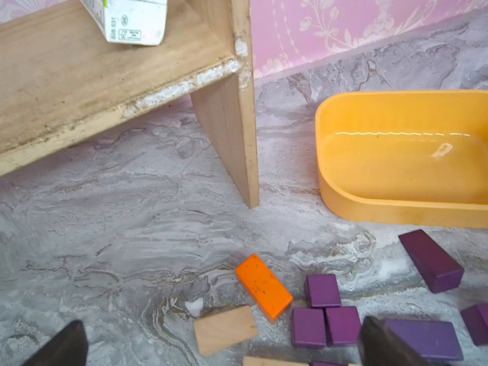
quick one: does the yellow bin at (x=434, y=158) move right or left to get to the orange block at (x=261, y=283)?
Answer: Left
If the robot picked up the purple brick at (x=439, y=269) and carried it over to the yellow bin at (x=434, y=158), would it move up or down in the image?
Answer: Up
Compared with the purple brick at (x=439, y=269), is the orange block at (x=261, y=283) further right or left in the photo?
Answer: Left
